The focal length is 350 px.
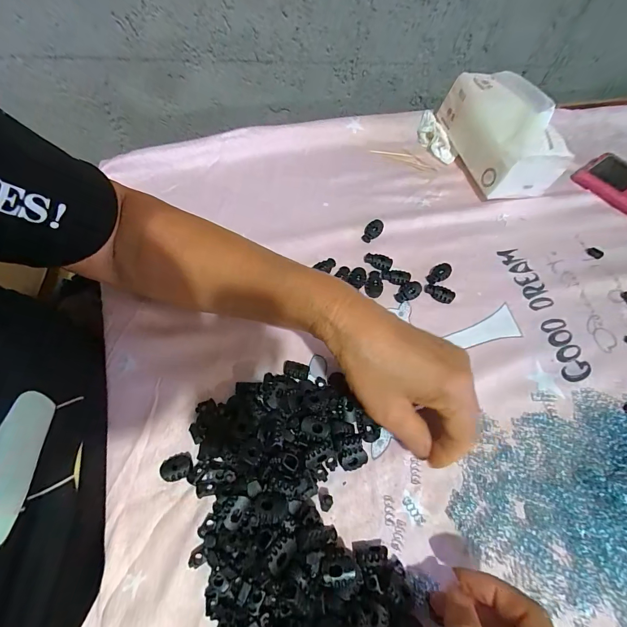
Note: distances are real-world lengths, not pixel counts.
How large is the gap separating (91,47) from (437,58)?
25.70 inches

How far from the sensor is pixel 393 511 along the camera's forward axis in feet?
0.86

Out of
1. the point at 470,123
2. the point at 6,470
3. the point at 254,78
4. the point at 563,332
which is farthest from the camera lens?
the point at 254,78

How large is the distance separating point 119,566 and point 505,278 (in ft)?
1.40

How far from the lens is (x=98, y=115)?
693 mm

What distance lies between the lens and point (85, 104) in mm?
673

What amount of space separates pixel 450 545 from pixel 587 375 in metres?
0.21

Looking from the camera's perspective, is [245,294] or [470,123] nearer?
[245,294]

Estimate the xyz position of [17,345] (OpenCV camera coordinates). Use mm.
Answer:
(-245, 27, 289)

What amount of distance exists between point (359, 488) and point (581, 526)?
164 mm

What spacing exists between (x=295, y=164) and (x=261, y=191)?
2.35 inches

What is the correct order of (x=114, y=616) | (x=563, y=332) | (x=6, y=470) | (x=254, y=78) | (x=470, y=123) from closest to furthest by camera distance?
(x=6, y=470) < (x=114, y=616) < (x=563, y=332) < (x=470, y=123) < (x=254, y=78)

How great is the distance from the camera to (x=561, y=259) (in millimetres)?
401

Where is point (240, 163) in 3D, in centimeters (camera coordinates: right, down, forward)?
(-9.1, -18.8, 43.4)

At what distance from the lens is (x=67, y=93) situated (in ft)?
2.14

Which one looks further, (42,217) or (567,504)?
(567,504)

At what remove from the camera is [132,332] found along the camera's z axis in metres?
0.32

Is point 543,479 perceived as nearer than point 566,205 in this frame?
Yes

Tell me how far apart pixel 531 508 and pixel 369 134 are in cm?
45.6

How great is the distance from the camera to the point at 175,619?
0.22 meters

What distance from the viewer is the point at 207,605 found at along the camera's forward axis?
0.739 feet

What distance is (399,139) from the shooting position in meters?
0.48

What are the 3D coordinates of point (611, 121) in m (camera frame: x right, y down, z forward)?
(0.461, -0.298, 0.540)
